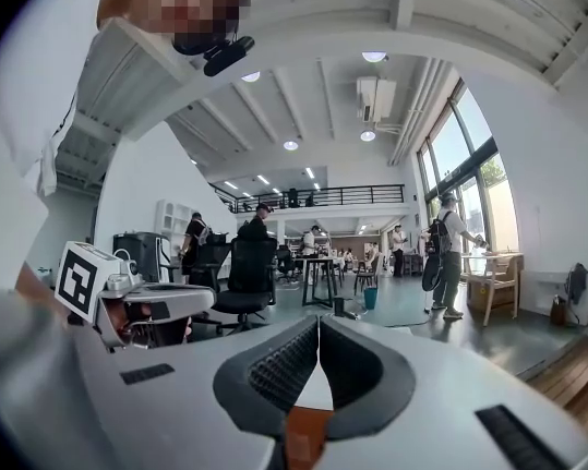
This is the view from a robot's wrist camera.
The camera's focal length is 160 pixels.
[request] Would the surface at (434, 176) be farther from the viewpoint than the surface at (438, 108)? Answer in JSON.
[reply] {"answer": true}
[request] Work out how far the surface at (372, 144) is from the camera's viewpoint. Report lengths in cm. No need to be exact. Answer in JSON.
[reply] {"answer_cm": 667}
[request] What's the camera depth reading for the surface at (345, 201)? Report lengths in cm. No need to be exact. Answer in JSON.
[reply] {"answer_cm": 706}
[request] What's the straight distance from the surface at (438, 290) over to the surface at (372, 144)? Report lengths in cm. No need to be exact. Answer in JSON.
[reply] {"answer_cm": 732}
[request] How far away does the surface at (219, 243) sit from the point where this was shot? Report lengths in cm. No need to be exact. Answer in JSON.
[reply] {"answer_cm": 216}
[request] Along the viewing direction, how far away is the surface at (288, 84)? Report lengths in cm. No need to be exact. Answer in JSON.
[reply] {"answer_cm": 449}
